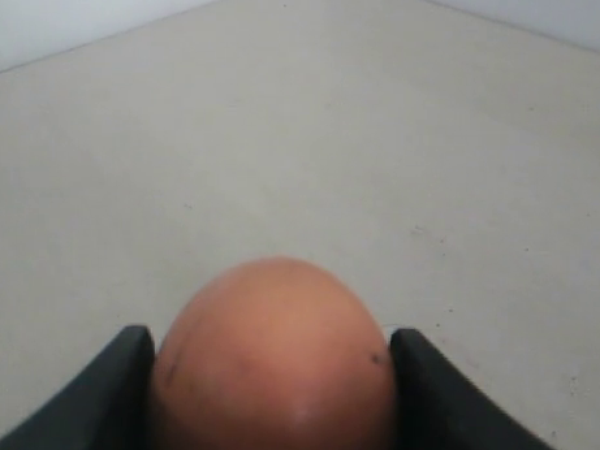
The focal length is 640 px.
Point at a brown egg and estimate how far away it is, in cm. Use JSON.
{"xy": [271, 405], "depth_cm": 8.6}
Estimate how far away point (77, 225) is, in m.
0.333
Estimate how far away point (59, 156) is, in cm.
39.8
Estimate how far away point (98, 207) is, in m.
0.344
